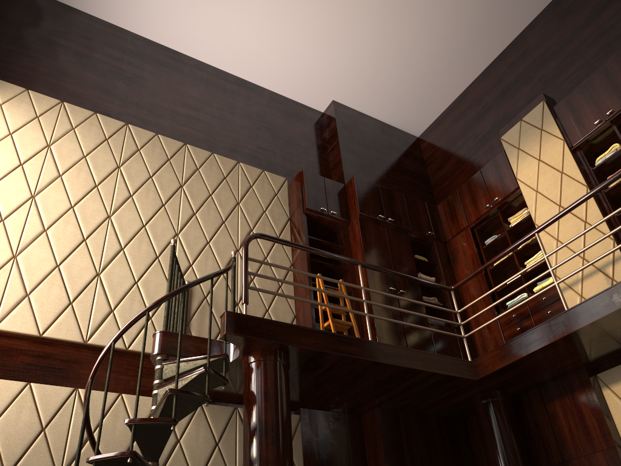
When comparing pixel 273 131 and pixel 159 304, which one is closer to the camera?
pixel 159 304

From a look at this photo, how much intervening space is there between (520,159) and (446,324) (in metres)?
1.87

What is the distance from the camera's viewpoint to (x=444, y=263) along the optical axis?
6.02m

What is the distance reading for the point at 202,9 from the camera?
6.02m

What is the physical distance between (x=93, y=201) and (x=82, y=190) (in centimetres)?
13

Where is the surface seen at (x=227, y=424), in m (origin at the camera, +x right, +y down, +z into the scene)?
(-0.64, 1.48, 4.17)

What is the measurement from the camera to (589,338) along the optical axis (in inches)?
151

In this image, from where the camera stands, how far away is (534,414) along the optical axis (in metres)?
4.54

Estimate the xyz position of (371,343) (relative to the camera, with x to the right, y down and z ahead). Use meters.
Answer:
(0.45, 0.82, 3.97)

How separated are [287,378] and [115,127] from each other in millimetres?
3107

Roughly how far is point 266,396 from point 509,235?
11.0 feet

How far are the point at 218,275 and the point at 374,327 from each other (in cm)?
182

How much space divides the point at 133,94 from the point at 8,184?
1.79m

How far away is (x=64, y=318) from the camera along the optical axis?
3.95 metres

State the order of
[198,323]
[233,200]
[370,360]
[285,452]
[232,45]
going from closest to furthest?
[285,452] → [370,360] → [198,323] → [233,200] → [232,45]

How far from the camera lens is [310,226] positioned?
5742 millimetres

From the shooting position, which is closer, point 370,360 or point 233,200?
point 370,360

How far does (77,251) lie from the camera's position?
4301 millimetres

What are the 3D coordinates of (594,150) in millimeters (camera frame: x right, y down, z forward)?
(2700, -781, 5110)

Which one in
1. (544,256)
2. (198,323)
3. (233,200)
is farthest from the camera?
(233,200)

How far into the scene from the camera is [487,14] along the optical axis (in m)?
6.33

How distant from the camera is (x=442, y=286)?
191 inches
